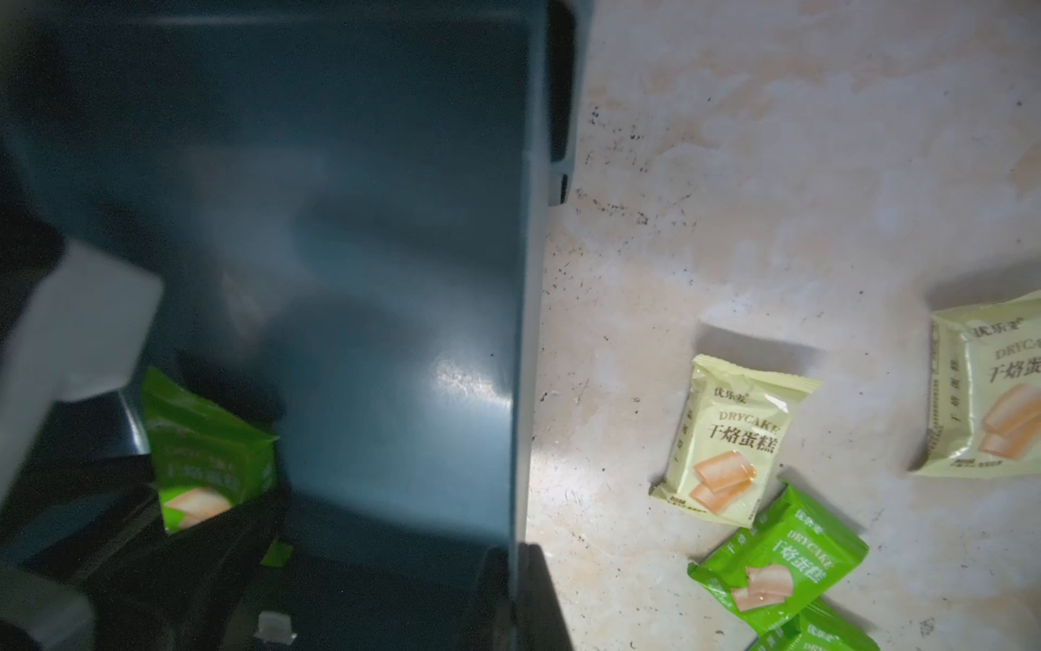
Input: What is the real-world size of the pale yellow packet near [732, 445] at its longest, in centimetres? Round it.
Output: close to 8 centimetres
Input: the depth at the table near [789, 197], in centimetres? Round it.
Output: I'd estimate 16 centimetres.
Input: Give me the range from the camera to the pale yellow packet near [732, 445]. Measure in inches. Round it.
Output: It's roughly 7 inches from the lens.
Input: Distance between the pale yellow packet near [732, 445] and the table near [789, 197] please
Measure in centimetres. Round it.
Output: ~11 centimetres
